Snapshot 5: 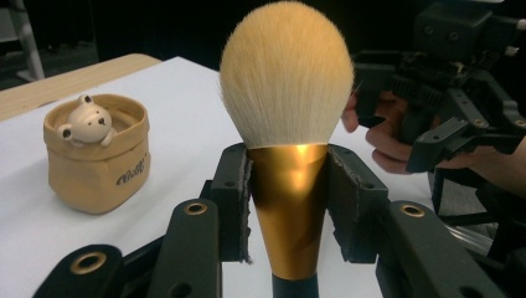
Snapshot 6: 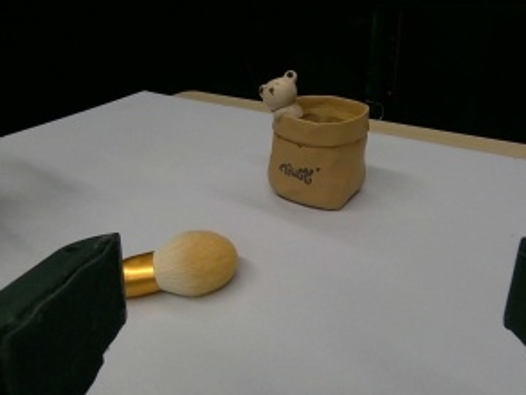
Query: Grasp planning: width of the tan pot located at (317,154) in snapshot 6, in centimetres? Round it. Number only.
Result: 8
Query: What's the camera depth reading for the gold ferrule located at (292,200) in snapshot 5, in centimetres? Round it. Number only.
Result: 8
